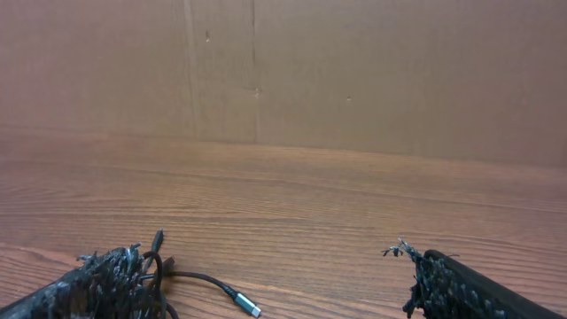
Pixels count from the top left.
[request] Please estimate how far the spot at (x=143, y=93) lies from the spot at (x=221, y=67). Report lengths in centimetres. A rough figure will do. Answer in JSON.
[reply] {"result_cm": 20}
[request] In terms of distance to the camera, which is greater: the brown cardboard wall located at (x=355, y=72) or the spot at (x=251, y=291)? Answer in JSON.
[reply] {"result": "brown cardboard wall located at (x=355, y=72)"}
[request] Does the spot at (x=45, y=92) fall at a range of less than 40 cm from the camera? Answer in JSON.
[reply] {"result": false}
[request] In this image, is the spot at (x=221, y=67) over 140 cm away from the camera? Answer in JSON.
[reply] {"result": false}
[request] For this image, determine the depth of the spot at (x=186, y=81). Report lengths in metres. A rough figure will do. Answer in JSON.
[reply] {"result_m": 0.63}
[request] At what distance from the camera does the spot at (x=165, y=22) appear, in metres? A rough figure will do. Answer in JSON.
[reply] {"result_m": 0.58}
